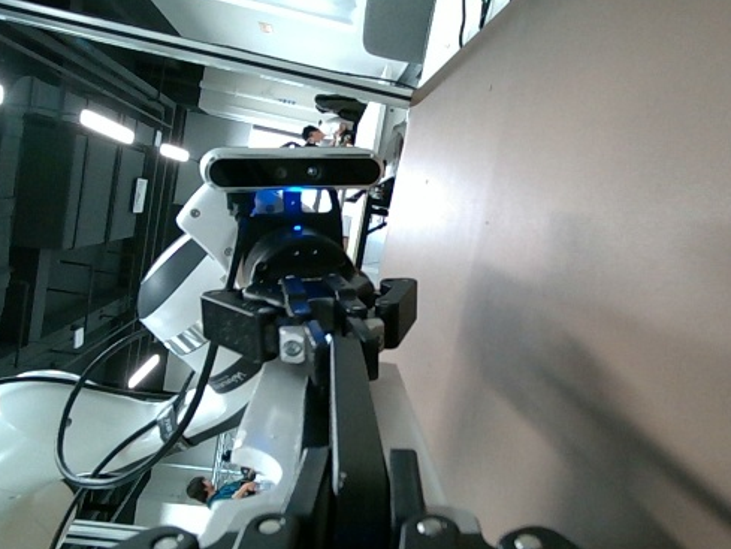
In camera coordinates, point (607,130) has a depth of 14.7 in.
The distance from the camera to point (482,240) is 24.1 in.
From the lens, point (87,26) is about 48.3 in away.
